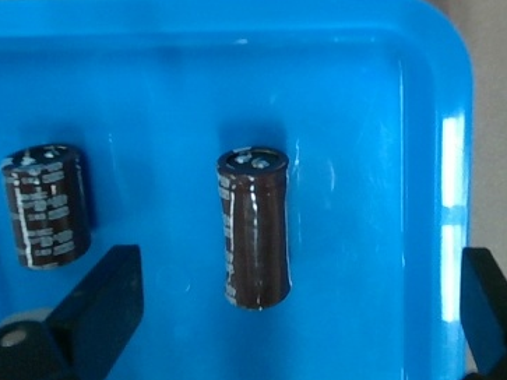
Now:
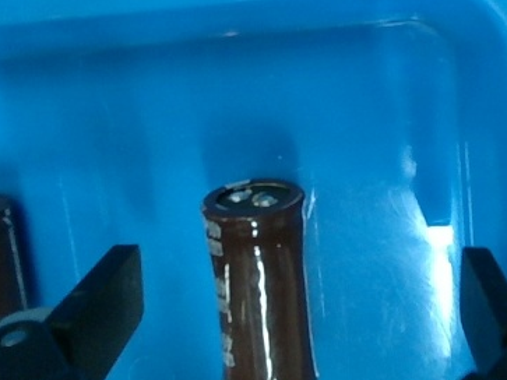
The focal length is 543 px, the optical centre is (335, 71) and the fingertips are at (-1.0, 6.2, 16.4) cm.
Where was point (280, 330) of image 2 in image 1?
[266, 252]
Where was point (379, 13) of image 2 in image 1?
[350, 40]
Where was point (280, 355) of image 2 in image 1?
[265, 268]
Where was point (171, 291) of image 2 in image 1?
[190, 221]
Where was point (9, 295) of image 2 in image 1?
[77, 216]
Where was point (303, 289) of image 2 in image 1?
[284, 226]
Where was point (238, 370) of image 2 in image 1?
[236, 276]
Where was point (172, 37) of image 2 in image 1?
[200, 45]
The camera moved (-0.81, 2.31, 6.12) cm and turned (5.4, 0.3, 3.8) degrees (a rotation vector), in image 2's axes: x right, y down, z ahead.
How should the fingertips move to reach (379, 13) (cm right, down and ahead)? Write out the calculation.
Same point in image 1: (350, 40)
Lens distortion: small
Corrected for the turn = (350, 40) rotated by (-5.4, -0.3, -3.8) degrees = (347, 90)
Disparity in y = 90 - 13 = 77 px
Pixels from centre = 90 - 71 = 19 px
Depth = (focal length * move down - pixels from centre * move ahead) / disparity = (543 * 2.31 - 19 * 6.12) / 77 = (1254.33 - 116.28) / 77 = 1138.05 / 77 = 14.8 cm
Right of the camera = (x - centre x) * depth / focal length = (379 - 335) * 14.8 / 543 = 1.2 cm
Down from the camera = (y - centre y) * depth / focal length = (13 - 71) * 14.8 / 543 = -1.6 cm
Offset = (right, down, depth) - fingertips = (1.2, -1.6, 14.8) - (-1.0, 6.2, 16.4) = (2.2, -7.8, -1.6) cm
Between the fingers? no
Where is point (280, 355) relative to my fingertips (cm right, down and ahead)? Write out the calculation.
Same point in image 1: (265, 268)
Lens distortion: small, but there's too little parallax to triangulate reliably
Estimated depth: about 14.5 cm
Right of the camera = (x - centre x) * depth / focal length = (280 - 335) * 14.5 / 543 = -1.5 cm
Down from the camera = (y - centre y) * depth / focal length = (355 - 71) * 14.5 / 543 = 7.6 cm
Offset = (right, down, depth) - fingertips = (-1.5, 7.6, 14.5) - (-1.0, 6.2, 16.4) = (-0.5, 1.4, -1.9) cm
Between the fingers? maybe
